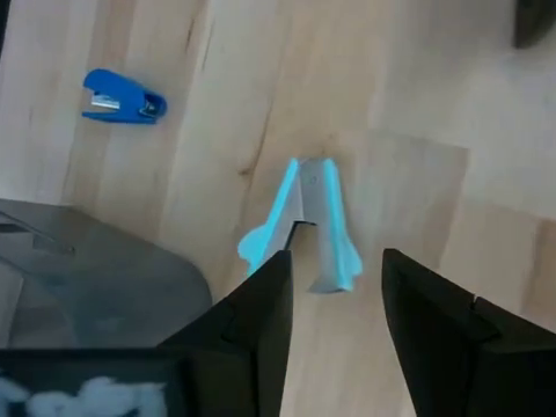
- The spot at 99,204 — depth in centimetres? Tell me briefly.
- In this image, the depth of the spot at 99,204 is roughly 21.2 centimetres.
- The spot at 7,150 — depth in centimetres? Tell me briefly.
- In this image, the depth of the spot at 7,150 is roughly 24.0 centimetres.
- The teal staple remover at 331,209 — depth in centimetres? Tell me briefly.
- In this image, the depth of the teal staple remover at 331,209 is roughly 15.3 centimetres.
- The spot at 4,269 — depth in centimetres? Tell me briefly.
- In this image, the depth of the spot at 4,269 is roughly 23.7 centimetres.
